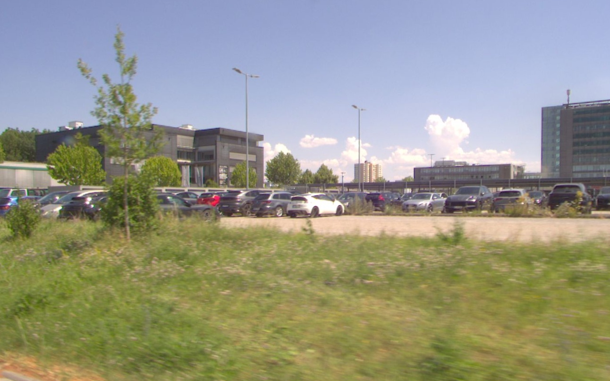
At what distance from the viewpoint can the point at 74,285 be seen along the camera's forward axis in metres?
7.22

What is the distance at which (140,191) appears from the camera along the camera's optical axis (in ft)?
39.3

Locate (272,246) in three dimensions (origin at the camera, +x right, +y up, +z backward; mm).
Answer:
(-660, -1137, -9874)

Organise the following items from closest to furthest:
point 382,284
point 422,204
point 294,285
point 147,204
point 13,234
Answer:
point 382,284, point 294,285, point 147,204, point 13,234, point 422,204

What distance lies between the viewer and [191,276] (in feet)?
25.5

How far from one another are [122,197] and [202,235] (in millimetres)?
2677

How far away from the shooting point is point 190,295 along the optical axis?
698cm

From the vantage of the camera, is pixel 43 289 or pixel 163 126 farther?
pixel 163 126

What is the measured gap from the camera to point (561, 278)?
6.04 m

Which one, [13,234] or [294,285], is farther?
[13,234]

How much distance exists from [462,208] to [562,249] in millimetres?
18582

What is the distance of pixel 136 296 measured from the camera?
6933 millimetres

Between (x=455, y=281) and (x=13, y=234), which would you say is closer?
(x=455, y=281)

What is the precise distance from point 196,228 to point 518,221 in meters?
15.1

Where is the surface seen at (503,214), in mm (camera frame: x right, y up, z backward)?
(10558, -1223, -23712)

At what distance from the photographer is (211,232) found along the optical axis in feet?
34.4

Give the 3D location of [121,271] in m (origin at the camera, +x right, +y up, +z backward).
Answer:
(-3.30, -1.42, -8.79)

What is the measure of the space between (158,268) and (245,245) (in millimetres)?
2330

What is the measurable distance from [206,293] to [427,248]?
4.19 m

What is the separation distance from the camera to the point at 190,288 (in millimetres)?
7235

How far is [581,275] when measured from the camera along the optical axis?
591 cm

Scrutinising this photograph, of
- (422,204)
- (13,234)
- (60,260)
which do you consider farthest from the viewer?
(422,204)

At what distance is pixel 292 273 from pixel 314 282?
85 cm
